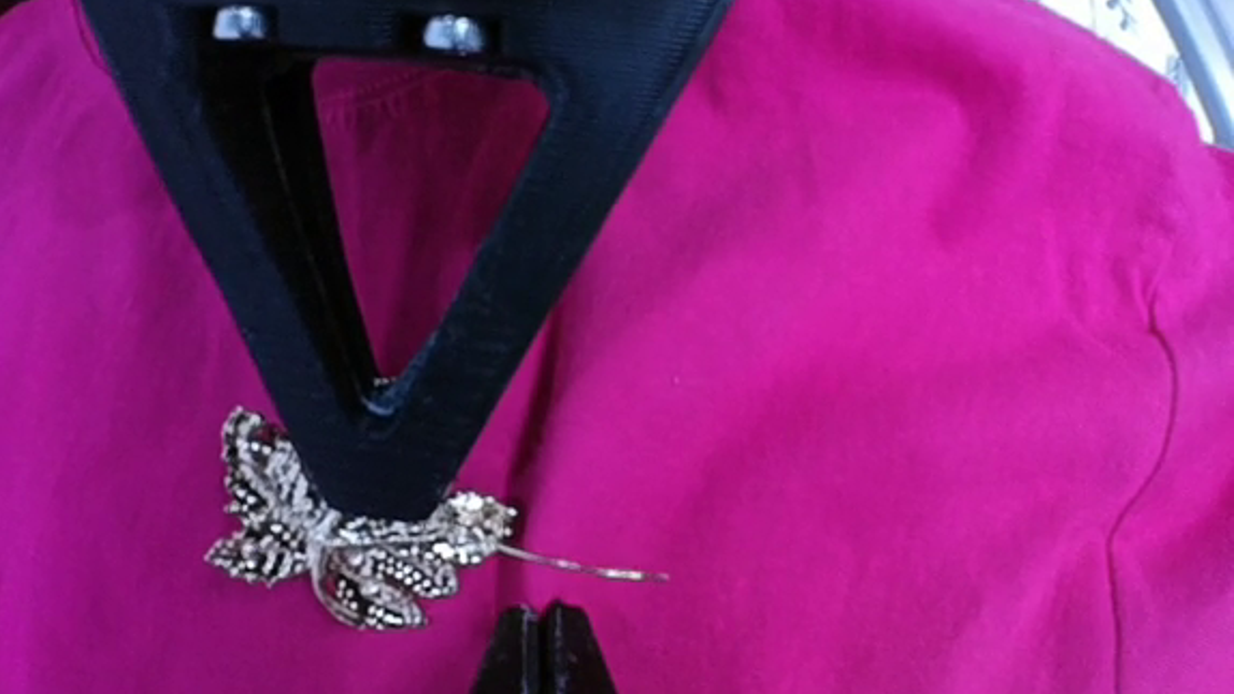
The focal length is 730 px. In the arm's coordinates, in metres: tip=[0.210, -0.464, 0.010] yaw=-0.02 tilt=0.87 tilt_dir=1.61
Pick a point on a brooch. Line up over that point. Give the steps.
Brooch: pixel (342, 542)
Spot straight below the gripper: (544, 632)
Gap right in the picture ≈ -0.030 m
Gap up in the picture ≈ 0.012 m
Picture right, in the arm's axes = (cos(yaw), sin(yaw)) = (cos(-0.02), sin(-0.02)) = (1.000, -0.020)
Picture up, in the arm's axes = (-sin(yaw), cos(yaw)) = (0.020, 1.000)
Move = gap right × picture right + gap up × picture up = -0.030 × (1.000, -0.020) + 0.012 × (0.020, 1.000) = (-0.030, 0.013) m
Goal = tip + move = (0.210, -0.464) + (-0.030, 0.013) = (0.180, -0.451) m
Distance to move = √((-0.030)² + 0.013²) = 0.033 m
Lined up already (within 0.02 m)? 0.033 ≥ 0.02, so no
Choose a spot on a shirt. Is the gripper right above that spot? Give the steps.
Shirt: pixel (891, 316)
Spot straight below the gripper: (544, 632)
Gap right in the picture ≈ 0.056 m
Gap up in the picture ≈ 0.046 m
Picture right, in the arm's axes = (cos(yaw), sin(yaw)) = (cos(-0.02), sin(-0.02)) = (1.000, -0.020)
Picture up, in the arm's axes = (-sin(yaw), cos(yaw)) = (0.020, 1.000)
Move = gap right × picture right + gap up × picture up = 0.056 × (1.000, -0.020) + 0.046 × (0.020, 1.000) = (0.057, 0.045) m
Goal = tip + move = (0.210, -0.464) + (0.057, 0.045) = (0.267, -0.419) m
Distance to move = √(0.057² + 0.045²) = 0.073 m
Lined up (within 0.02 m)? 0.073 ≥ 0.02, so no
